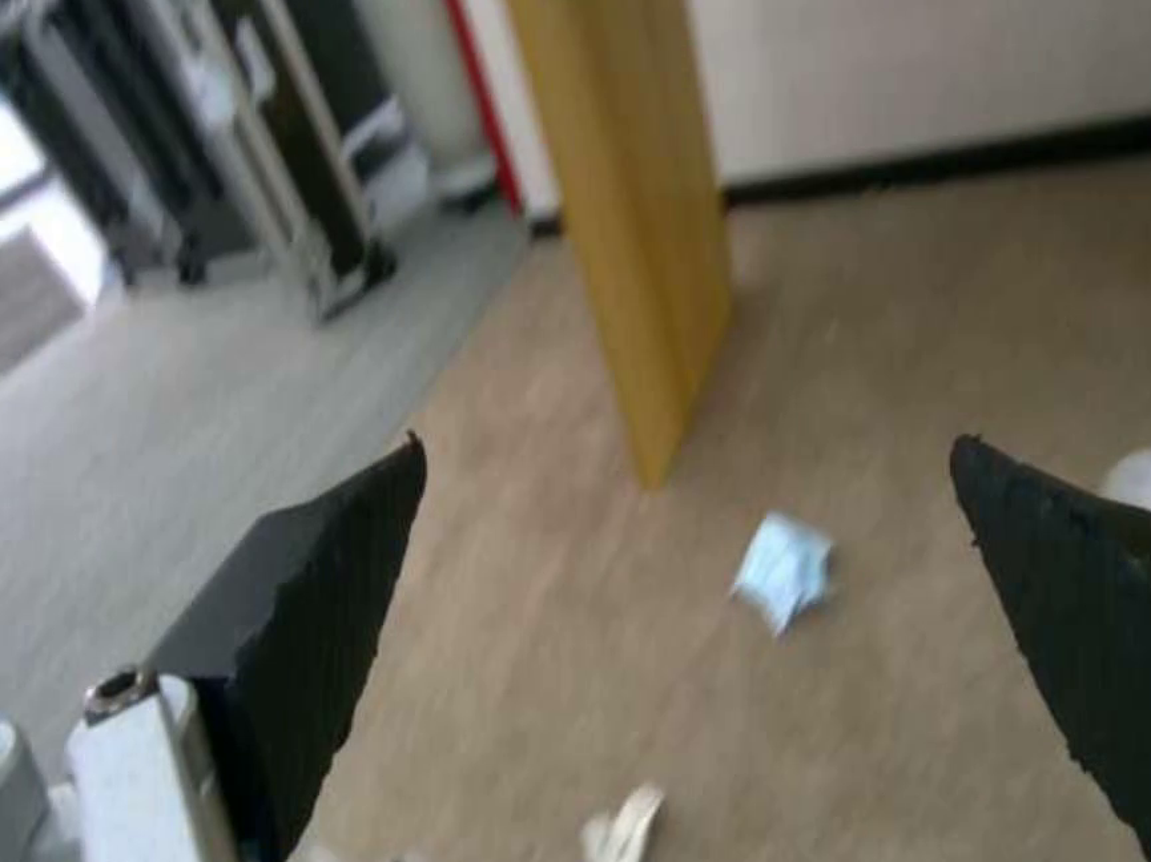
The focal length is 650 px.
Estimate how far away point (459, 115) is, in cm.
167.1
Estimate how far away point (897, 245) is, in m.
1.04
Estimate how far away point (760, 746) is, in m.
0.60
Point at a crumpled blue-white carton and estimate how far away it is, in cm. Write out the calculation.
Pixel: (784, 585)
Edges: (744, 556), (823, 596)
Size in pixels = √((823 - 744)² + (596 - 556)²) = 89 px
Real size ≈ 9.4 cm
Depth = focal length · real size / size in pixels = 650 · 9.4 / 89 = 68.7 cm
